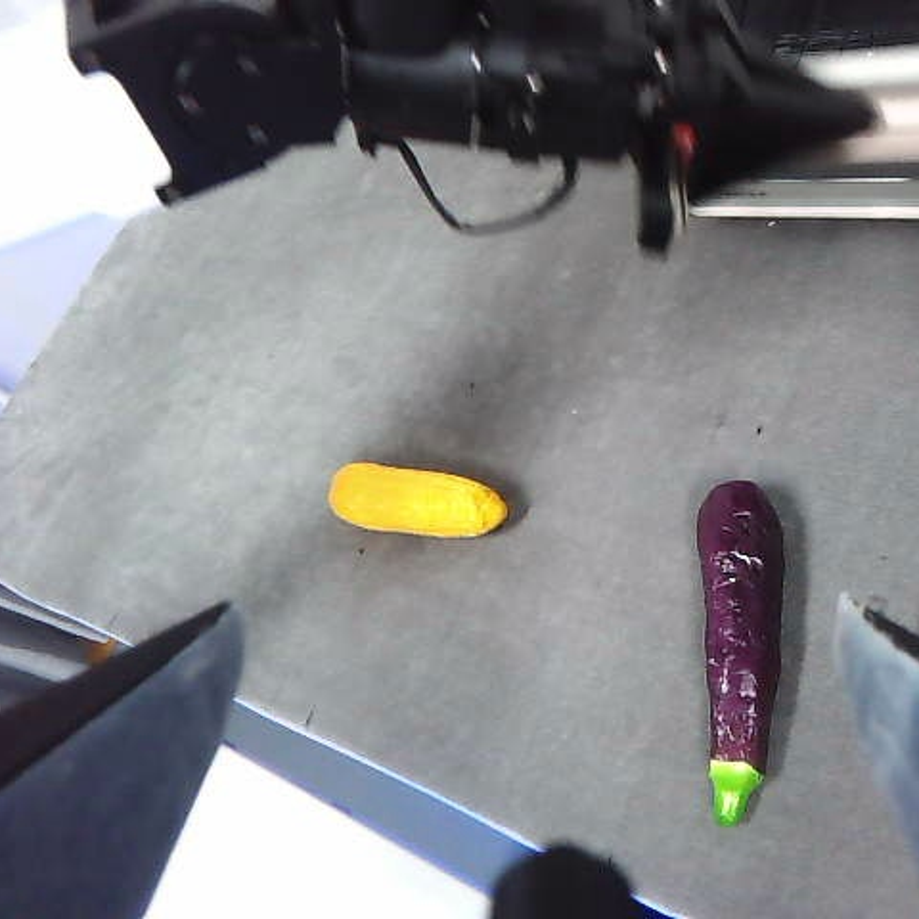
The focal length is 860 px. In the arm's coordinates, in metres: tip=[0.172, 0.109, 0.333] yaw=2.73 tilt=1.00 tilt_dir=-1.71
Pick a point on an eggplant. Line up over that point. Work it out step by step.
Eggplant: at (738, 521)
Spot straight below the gripper: (824, 885)
Error right in the picture ≈ -0.010 m
Error up in the picture ≈ 0.160 m
Picture right, in the arm's axes = (cos(yaw), sin(yaw)) = (cos(2.73), sin(2.73)) = (-0.916, 0.400)
Picture up, in the arm's axes = (-sin(yaw), cos(yaw)) = (-0.400, -0.916)
Move = error right × picture right + error up × picture up = -0.010 × (-0.916, 0.400) + 0.160 × (-0.400, -0.916) = (-0.055, -0.151) m
Goal = tip + move = (0.172, 0.109) + (-0.055, -0.151) = (0.117, -0.042) m
Distance to move = √((-0.055)² + (-0.151)²) = 0.161 m
Lined up before the move (within 0.02 m)? 0.161 ≥ 0.02, so no
